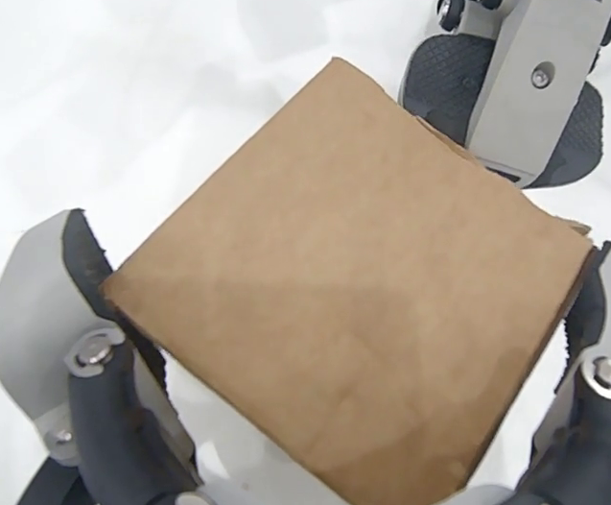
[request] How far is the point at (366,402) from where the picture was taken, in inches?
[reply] Roughly 3.5 in from the viewpoint.
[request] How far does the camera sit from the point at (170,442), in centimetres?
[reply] It's roughly 8.3 cm from the lens.
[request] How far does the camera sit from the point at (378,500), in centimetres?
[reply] Its depth is about 8.4 cm.
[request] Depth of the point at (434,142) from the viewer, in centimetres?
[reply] 11.0 cm, roughly.
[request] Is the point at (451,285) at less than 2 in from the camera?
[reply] no
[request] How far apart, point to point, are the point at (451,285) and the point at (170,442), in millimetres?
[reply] Approximately 62 mm.
